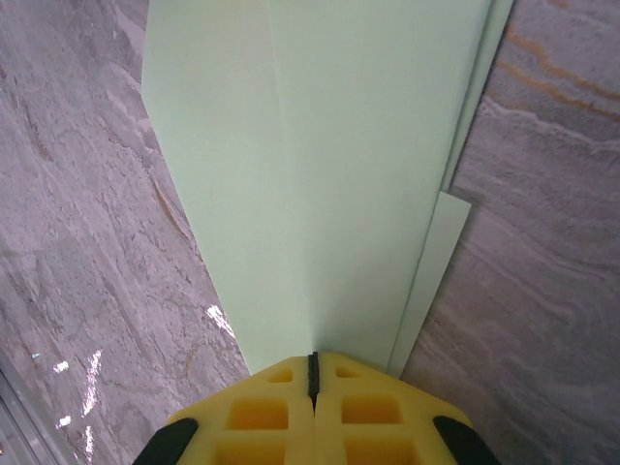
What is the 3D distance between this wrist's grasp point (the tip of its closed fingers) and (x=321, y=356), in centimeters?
0.7

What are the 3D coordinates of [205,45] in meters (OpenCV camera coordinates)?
(-0.027, -0.048, 0.097)

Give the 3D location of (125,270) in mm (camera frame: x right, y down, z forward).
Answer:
(-71, 15, 145)

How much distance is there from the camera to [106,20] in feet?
0.408

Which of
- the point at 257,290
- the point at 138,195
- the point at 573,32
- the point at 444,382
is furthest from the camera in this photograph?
the point at 138,195

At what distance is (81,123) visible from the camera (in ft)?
0.476

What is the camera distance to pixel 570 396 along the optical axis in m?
0.064

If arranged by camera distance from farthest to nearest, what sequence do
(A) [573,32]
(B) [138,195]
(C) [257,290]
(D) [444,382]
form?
1. (B) [138,195]
2. (C) [257,290]
3. (D) [444,382]
4. (A) [573,32]

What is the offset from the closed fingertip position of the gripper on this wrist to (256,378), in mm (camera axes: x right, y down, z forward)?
(-13, -5, -15)

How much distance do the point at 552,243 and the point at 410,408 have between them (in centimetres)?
3.7

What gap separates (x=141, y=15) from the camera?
0.371ft

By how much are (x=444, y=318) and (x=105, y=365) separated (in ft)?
0.522

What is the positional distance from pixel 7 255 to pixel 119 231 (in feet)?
0.445

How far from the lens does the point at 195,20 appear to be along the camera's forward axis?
0.321 feet

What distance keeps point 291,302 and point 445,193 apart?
4.6 centimetres

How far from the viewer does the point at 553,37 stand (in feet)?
0.189

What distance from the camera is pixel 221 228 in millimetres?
107

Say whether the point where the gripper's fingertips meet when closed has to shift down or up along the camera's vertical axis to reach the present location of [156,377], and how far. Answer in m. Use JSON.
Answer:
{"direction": "down", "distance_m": 0.020}

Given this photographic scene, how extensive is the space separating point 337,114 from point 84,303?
0.154 meters

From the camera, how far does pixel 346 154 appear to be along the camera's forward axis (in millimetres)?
78

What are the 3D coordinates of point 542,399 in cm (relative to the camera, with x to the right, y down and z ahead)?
(4.1, 3.0, 6.7)

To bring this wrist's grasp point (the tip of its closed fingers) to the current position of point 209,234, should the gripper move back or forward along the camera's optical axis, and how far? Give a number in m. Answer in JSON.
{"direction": "forward", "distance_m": 0.018}

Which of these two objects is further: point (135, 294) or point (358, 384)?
point (135, 294)

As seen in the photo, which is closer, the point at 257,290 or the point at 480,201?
the point at 480,201

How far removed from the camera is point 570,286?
0.062 meters

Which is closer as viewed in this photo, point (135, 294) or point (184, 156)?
point (184, 156)

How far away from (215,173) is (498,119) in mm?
71
